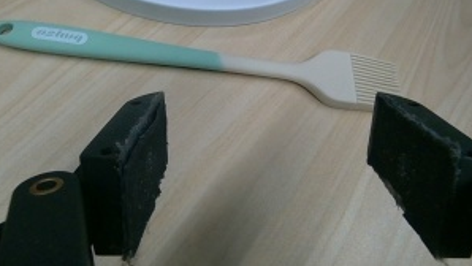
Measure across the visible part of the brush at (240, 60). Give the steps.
Actual size: about 19.1 cm
Endpoints: (20, 20), (398, 90)
Size in pixels = sqrt((398 - 20)^2 + (90 - 20)^2) = 384 px
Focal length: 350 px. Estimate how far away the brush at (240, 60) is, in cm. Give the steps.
Depth = focal length * actual size / size in pixels = 350 * 19.1 / 384 = 17.4 cm
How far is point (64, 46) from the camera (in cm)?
15.6
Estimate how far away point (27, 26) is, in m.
0.156
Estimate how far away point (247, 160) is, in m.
0.152
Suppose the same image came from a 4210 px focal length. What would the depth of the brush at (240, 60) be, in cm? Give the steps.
Depth = focal length * actual size / size in pixels = 4210 * 19.1 / 384 = 209.4 cm
